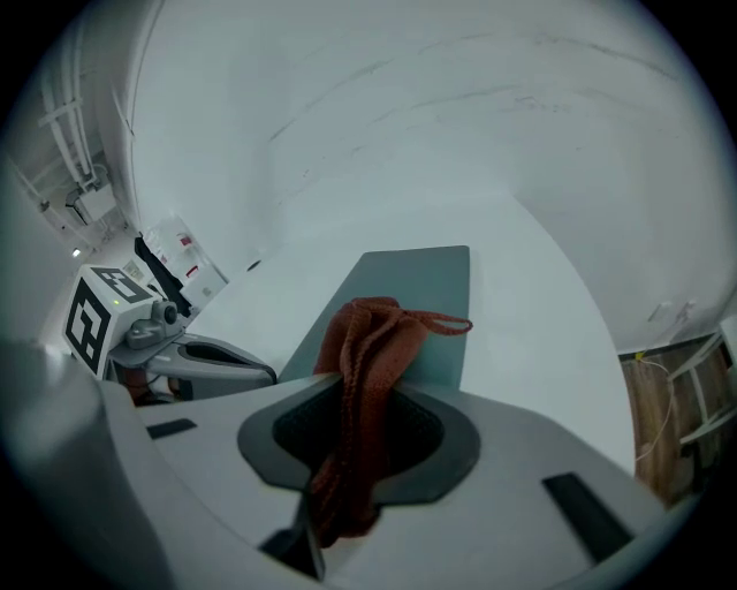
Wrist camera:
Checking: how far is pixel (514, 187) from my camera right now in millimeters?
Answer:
254 mm
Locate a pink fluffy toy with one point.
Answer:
can't see any pink fluffy toy
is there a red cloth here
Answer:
yes
